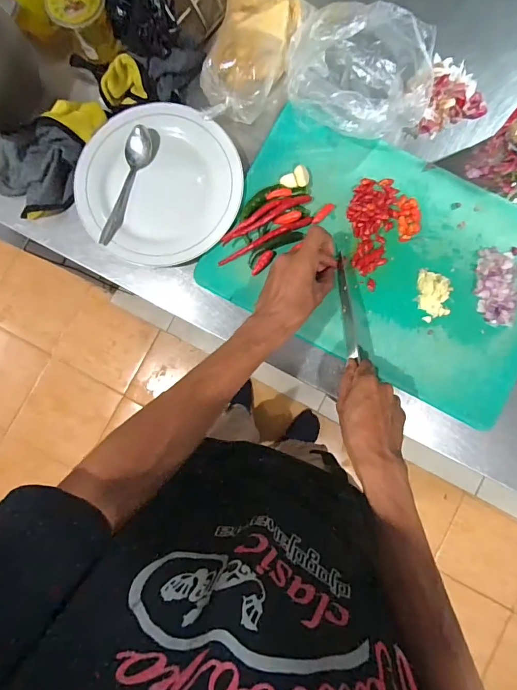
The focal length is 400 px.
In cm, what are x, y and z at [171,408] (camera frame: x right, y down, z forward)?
(-7.9, 5.8, 36.8)

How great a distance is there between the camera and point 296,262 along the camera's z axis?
1.483 feet

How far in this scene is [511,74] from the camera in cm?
53.2

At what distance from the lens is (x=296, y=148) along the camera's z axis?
52.7 cm

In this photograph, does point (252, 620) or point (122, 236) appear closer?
point (252, 620)

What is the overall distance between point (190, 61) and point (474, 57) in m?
0.408

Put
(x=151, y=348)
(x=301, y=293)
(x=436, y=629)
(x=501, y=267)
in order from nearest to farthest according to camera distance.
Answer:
(x=436, y=629), (x=301, y=293), (x=501, y=267), (x=151, y=348)

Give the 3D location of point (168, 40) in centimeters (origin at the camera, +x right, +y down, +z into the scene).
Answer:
(-11.6, -39.4, 50.4)

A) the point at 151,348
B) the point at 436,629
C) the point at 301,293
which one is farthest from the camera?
the point at 151,348

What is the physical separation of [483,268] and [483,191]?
0.111 meters

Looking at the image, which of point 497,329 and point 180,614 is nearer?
point 180,614

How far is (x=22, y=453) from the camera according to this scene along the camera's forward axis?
1.357m

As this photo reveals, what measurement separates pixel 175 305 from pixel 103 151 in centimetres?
22.9

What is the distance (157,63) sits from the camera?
1.685 ft

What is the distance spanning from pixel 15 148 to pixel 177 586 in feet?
1.903

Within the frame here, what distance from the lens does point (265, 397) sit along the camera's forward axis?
136.3 cm

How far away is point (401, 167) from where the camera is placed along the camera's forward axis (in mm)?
527

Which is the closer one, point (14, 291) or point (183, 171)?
point (183, 171)

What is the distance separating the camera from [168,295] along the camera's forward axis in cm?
55.2

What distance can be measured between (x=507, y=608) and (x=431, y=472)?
1.596 feet

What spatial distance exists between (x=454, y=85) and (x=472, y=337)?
35.5 cm

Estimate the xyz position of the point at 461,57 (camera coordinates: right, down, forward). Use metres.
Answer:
(0.297, -0.419, 0.554)

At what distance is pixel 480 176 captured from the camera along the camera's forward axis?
53.6 centimetres
